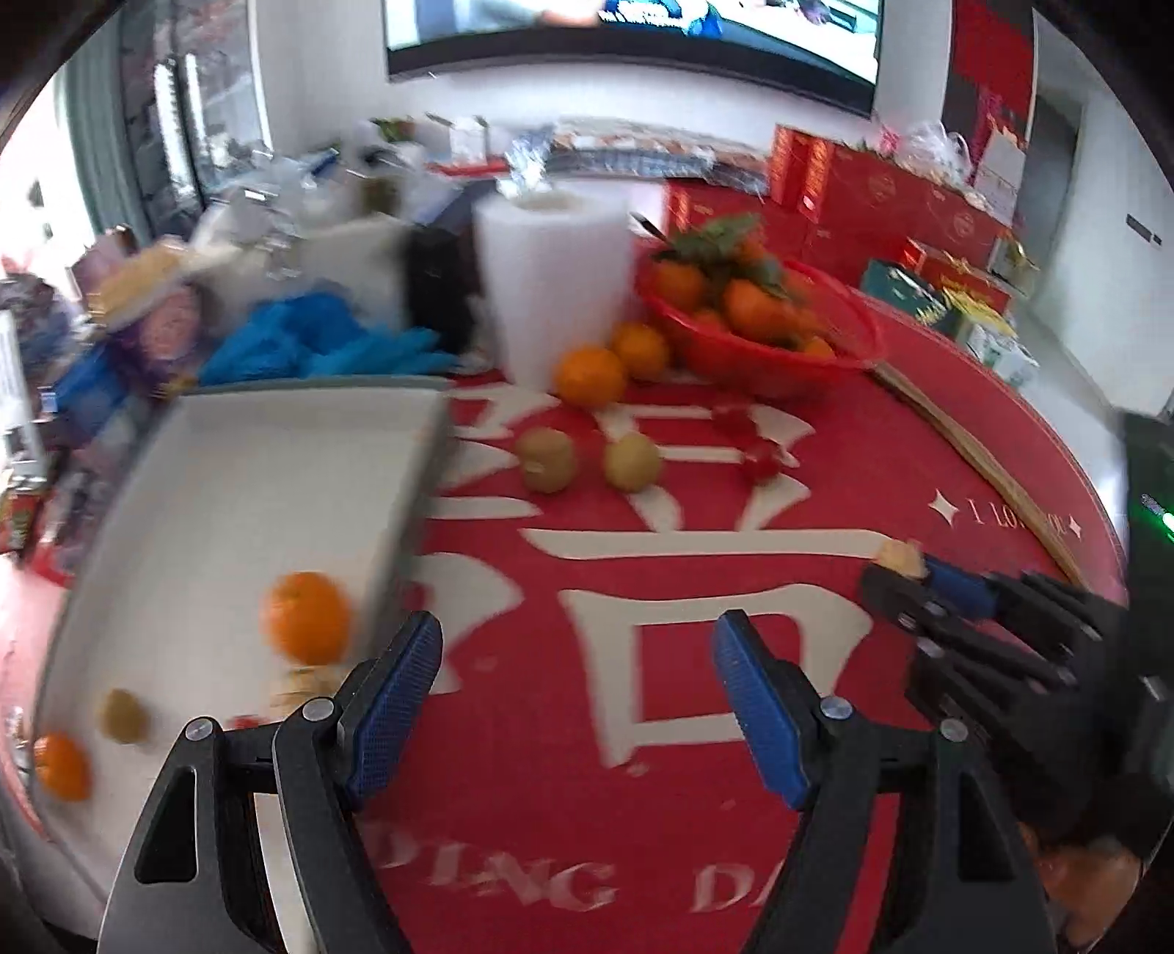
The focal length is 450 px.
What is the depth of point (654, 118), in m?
1.231
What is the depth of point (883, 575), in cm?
14.6
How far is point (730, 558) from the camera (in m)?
0.183
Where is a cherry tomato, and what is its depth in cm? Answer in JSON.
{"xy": [760, 455], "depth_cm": 20.4}
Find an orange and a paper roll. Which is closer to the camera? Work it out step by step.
Orange: pixel (588, 376), depth ≈ 21.7 cm
Paper roll: pixel (556, 253), depth ≈ 18.6 cm
Comparison: 18.6 < 21.7
Closer to the camera: paper roll
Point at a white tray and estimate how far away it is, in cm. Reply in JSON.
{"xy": [250, 485], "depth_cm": 20.0}
